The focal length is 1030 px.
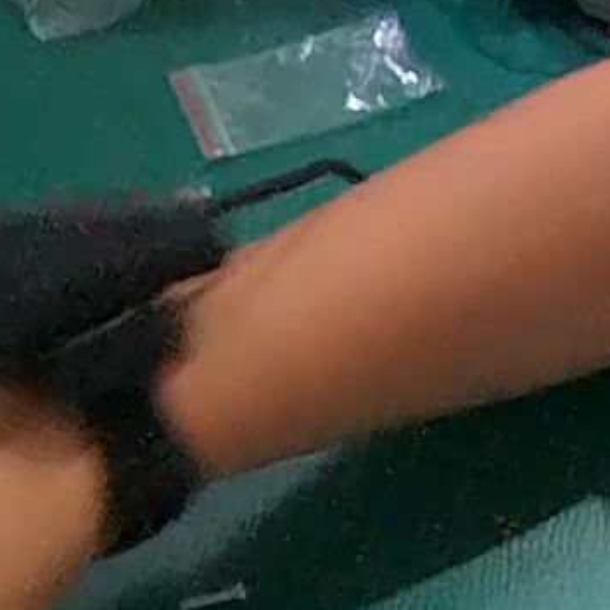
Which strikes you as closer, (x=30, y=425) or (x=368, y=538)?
(x=30, y=425)

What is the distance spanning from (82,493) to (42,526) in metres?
0.012

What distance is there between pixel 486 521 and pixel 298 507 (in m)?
0.062

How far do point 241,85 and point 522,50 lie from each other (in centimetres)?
14.4

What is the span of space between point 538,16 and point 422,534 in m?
0.313

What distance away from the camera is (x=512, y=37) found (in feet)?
1.744

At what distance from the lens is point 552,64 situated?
0.526 m

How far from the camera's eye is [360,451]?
1.078ft

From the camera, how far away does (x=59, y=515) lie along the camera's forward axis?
0.791 feet

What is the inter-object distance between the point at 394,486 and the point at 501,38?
0.955 ft

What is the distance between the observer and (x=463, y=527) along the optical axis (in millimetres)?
329

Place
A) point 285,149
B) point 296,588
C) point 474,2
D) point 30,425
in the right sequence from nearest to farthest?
point 30,425, point 296,588, point 285,149, point 474,2

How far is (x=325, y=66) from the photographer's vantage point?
515 millimetres

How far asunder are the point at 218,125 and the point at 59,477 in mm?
285

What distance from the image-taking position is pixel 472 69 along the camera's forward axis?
538 millimetres

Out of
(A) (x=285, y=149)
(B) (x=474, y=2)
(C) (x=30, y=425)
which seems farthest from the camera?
(B) (x=474, y=2)

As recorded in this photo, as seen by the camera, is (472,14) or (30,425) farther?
(472,14)

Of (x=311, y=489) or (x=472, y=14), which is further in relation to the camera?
(x=472, y=14)

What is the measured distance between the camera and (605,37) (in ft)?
1.693

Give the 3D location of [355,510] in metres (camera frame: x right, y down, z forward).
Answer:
(0.016, 0.066, 0.326)

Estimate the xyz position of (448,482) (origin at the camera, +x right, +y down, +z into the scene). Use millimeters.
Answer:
(47, 58, 330)

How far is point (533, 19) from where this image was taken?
0.534m

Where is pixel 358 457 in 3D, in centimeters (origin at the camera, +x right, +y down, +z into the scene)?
(1.7, 4.9, 32.8)
